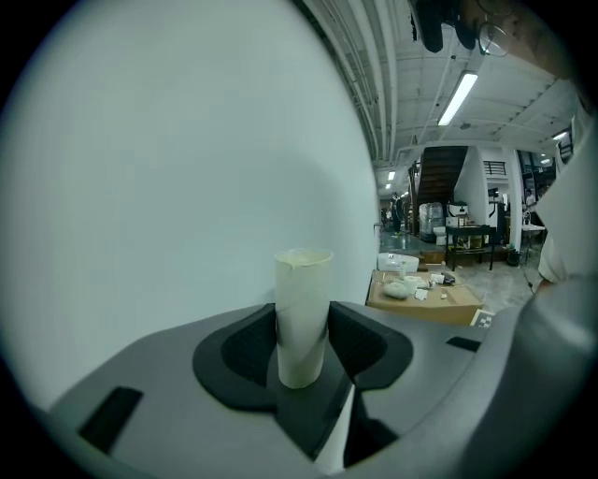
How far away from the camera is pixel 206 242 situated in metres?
0.09

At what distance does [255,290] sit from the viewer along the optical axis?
4.87 inches

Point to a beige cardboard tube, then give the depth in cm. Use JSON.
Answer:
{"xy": [304, 308], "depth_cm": 7.8}

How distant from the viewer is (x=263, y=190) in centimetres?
13.3

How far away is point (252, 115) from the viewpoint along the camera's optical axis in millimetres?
114

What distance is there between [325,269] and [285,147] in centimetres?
16.1

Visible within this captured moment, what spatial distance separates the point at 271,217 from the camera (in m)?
0.14

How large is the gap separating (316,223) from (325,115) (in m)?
0.32

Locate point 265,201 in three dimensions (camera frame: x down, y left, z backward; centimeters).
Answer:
(-3.7, 3.5, -13.6)

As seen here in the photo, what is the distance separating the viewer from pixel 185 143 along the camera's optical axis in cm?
6.8

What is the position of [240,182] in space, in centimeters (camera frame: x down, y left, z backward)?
(-4.7, 5.1, -11.0)

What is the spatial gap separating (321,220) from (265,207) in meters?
0.14

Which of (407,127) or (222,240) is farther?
(407,127)

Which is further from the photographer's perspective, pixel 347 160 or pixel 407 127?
pixel 407 127

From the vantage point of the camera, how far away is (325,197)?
27.4cm

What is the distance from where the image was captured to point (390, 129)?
1755 mm

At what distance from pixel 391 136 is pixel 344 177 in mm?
2556
